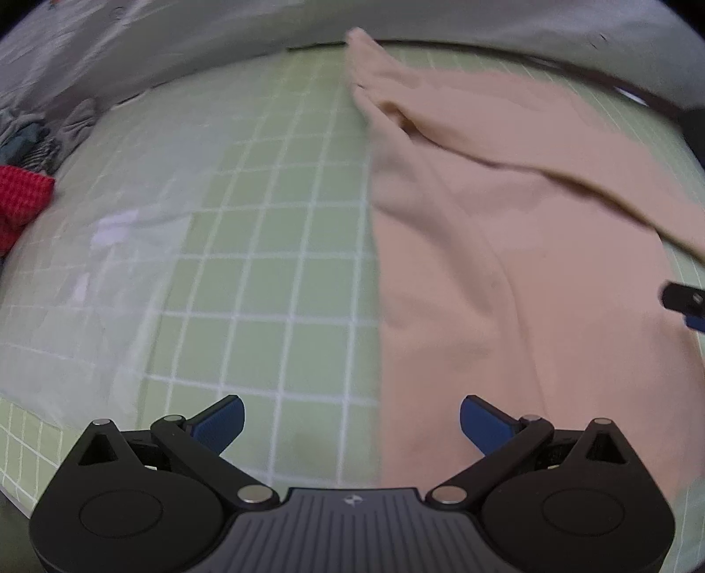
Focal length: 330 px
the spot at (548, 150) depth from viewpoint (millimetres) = 243
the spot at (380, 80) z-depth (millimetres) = 260
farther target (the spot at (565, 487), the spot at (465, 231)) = spot at (465, 231)
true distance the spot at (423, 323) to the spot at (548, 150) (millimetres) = 229
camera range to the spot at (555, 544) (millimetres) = 39
